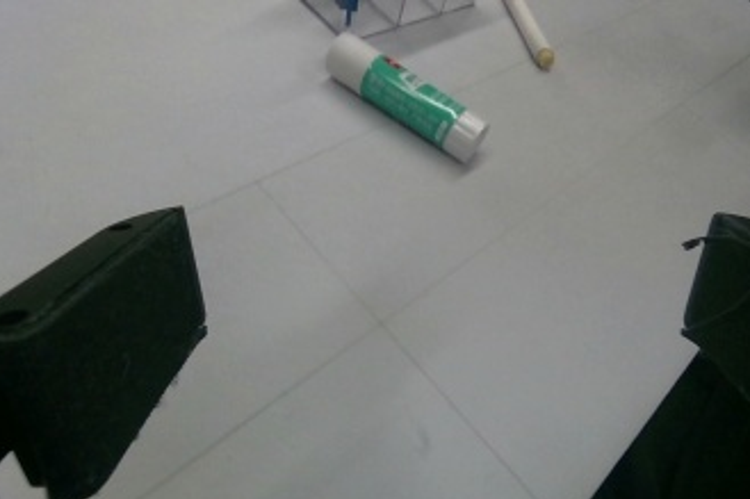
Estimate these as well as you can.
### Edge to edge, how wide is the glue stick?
2.3 centimeters

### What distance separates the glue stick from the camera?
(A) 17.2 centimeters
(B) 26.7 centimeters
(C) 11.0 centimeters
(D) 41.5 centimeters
B

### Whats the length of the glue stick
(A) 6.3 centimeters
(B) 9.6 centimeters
B

